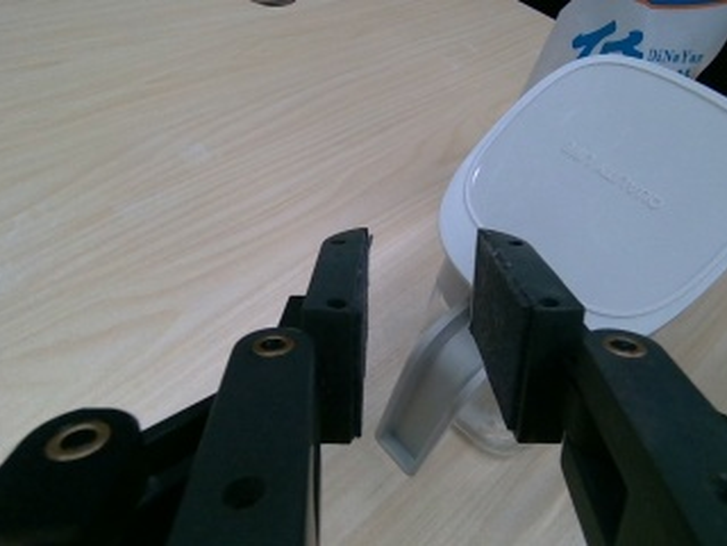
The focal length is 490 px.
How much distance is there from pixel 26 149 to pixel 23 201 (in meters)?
0.047

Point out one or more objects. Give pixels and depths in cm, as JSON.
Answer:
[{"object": "grey handle", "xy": [421, 394], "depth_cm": 15.9}, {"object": "lid", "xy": [619, 183], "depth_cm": 14.9}]

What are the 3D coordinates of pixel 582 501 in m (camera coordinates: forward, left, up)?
(0.072, -0.033, -0.034)

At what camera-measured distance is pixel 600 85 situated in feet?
0.525

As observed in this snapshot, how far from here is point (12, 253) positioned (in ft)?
0.838

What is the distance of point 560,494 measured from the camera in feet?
0.677

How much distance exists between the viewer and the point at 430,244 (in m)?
0.293

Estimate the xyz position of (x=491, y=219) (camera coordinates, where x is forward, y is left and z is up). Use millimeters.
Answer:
(158, -42, 17)

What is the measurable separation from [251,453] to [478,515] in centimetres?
17.3

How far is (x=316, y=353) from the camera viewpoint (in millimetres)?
79

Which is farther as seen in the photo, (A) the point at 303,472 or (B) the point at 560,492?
(B) the point at 560,492

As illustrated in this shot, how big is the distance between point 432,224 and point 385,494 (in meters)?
0.163

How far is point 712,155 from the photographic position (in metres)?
0.140

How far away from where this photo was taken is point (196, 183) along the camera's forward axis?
0.994 ft

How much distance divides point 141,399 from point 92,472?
0.174 meters

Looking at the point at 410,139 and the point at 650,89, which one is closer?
the point at 650,89

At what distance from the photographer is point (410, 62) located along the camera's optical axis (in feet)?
1.399
